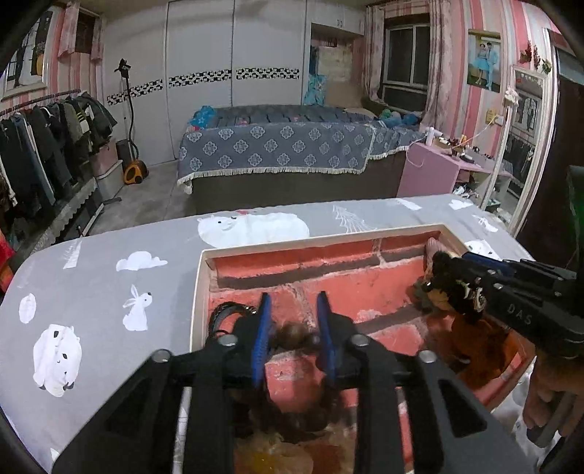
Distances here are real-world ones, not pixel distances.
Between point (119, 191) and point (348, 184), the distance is 258.2 centimetres.
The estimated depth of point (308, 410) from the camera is 13.2 centimetres.
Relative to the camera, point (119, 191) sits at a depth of 210.9 centimetres.
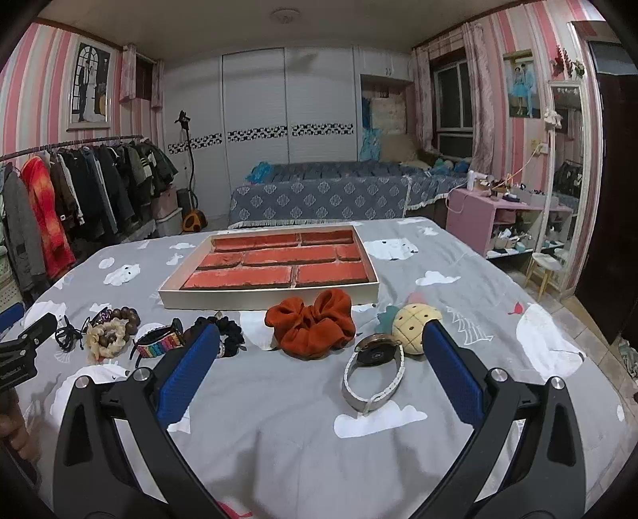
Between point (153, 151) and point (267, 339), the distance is 271.8 centimetres.
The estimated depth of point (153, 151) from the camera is 202.9 centimetres.
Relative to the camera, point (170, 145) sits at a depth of 299.0 centimetres.
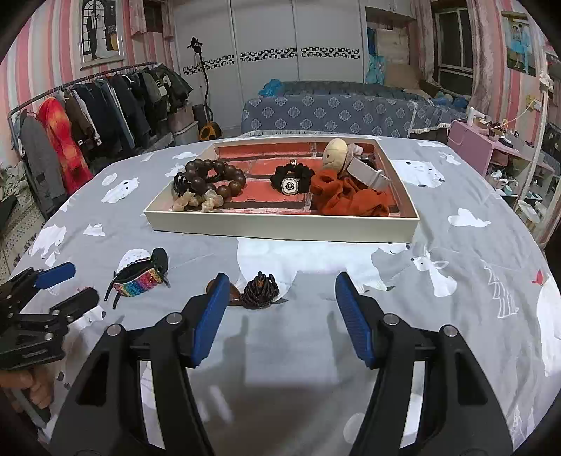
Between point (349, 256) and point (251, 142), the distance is 30.8 centimetres.
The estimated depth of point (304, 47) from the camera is 243.0 centimetres.
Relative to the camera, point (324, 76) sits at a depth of 271.4 centimetres.
